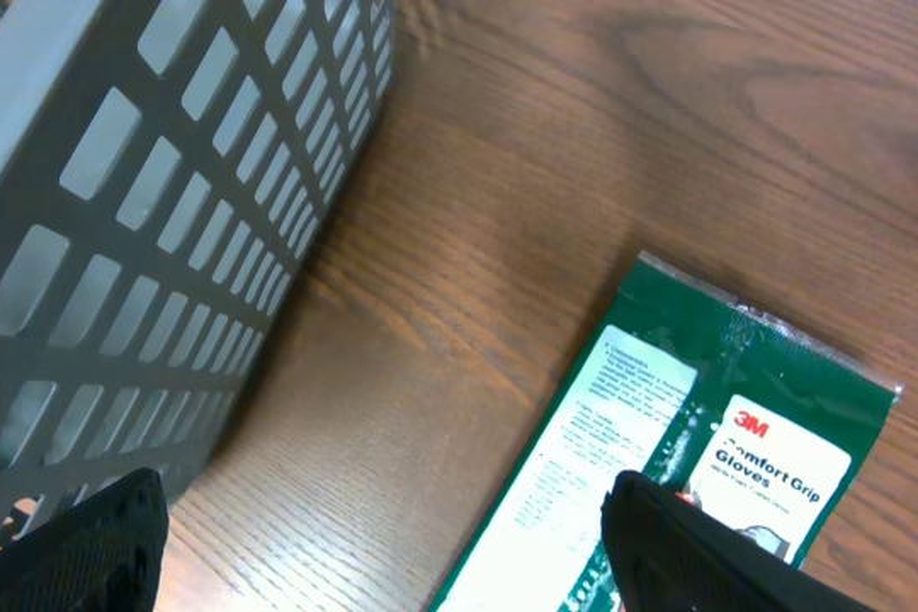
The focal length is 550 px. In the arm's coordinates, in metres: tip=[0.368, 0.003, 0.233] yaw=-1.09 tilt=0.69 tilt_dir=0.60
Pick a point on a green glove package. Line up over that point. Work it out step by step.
Green glove package: at (709, 400)
Going straight down, the gripper lands at: (416, 456)
Offset right in the image ≈ 0.150 m
Offset up in the image ≈ 0.031 m
Image right, in the arm's axes = (cos(yaw), sin(yaw)) = (cos(-1.09), sin(-1.09)) = (0.462, -0.887)
Image up, in the arm's axes = (-sin(yaw), cos(yaw)) = (0.887, 0.462)
Move = offset right × image right + offset up × image up = 0.150 × (0.462, -0.887) + 0.031 × (0.887, 0.462) = (0.097, -0.119) m
Goal = tip + move = (0.368, 0.003) + (0.097, -0.119) = (0.465, -0.116) m
Length of the move = √(0.097² + (-0.119)²) = 0.154 m
Lined up to begin with (within 0.02 m)? 0.154 ≥ 0.02, so no
